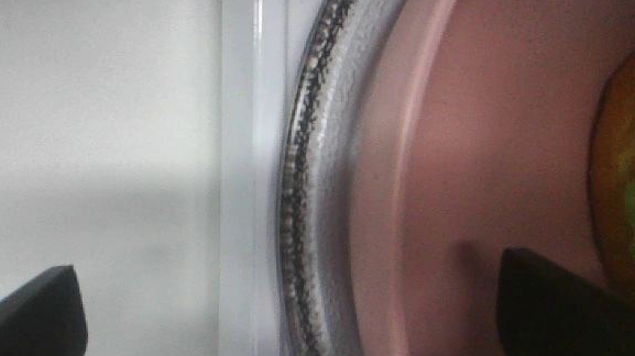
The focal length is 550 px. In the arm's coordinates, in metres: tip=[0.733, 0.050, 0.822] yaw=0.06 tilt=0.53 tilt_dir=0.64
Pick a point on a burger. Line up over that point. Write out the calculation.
Burger: pixel (619, 173)
Spot straight below the gripper: (256, 277)
Error right in the picture ≈ 0.089 m
Error up in the picture ≈ 0.024 m
Picture right, in the arm's axes = (cos(yaw), sin(yaw)) = (cos(0.06), sin(0.06)) = (0.998, 0.060)
Picture up, in the arm's axes = (-sin(yaw), cos(yaw)) = (-0.060, 0.998)
Move = error right × picture right + error up × picture up = 0.089 × (0.998, 0.060) + 0.024 × (-0.060, 0.998) = (0.087, 0.029) m
New position = tip + move = (0.733, 0.050) + (0.087, 0.029) = (0.820, 0.079) m
Distance to move = √(0.087² + 0.029²) = 0.092 m
Lined up already (within 0.02 m)? 0.092 ≥ 0.02, so no
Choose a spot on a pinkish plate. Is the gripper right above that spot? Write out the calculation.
Pinkish plate: pixel (459, 129)
Spot straight below the gripper: (256, 277)
Error right in the picture ≈ 0.052 m
Error up in the picture ≈ 0.035 m
Picture right, in the arm's axes = (cos(yaw), sin(yaw)) = (cos(0.06), sin(0.06)) = (0.998, 0.060)
Picture up, in the arm's axes = (-sin(yaw), cos(yaw)) = (-0.060, 0.998)
Move = error right × picture right + error up × picture up = 0.052 × (0.998, 0.060) + 0.035 × (-0.060, 0.998) = (0.050, 0.038) m
New position = tip + move = (0.733, 0.050) + (0.050, 0.038) = (0.783, 0.088) m
Distance to move = √(0.050² + 0.038²) = 0.063 m
Lined up (within 0.02 m)? 0.063 ≥ 0.02, so no
